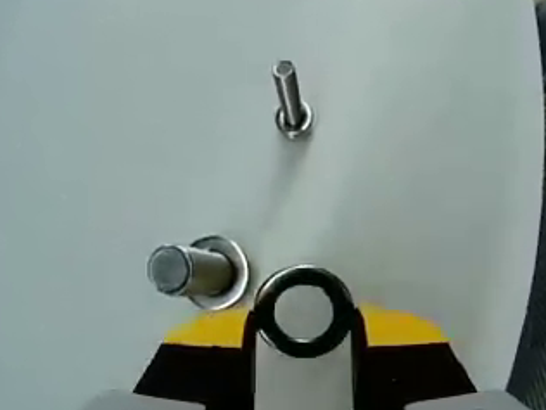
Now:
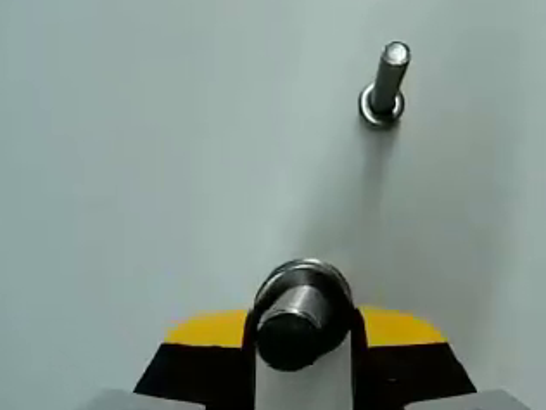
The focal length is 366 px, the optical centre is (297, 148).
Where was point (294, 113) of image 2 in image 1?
[230, 124]
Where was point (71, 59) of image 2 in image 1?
[66, 66]
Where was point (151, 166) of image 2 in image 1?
[114, 157]
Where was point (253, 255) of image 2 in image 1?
[182, 235]
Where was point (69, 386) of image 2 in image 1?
[21, 340]
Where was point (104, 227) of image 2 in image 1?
[71, 203]
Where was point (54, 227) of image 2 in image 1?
[31, 200]
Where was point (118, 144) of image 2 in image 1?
[92, 137]
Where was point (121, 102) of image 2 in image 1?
[100, 105]
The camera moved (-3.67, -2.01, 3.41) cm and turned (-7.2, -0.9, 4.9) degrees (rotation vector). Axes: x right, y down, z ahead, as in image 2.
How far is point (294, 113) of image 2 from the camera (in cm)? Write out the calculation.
Same point in image 1: (230, 124)
Lens distortion: small
With the camera's turn undone = (230, 124) rotated by (7.2, 0.9, -4.9) degrees = (231, 83)
Parallax in x = 231 - 294 = -63 px
Pixels from centre = 231 - 297 = -66 px
Depth = (focal length * move right - pixels from centre * move ahead) / parallax = (366 * (-3.67) - (-66) * 3.41) / (-63) = (-1343.22 - (-225.06)) / (-63) = -1118.16 / (-63) = 17.7 cm
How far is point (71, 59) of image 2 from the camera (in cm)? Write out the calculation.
Same point in image 1: (66, 66)
Lens distortion: too large to triangulate
Depth ~ 19.9 cm
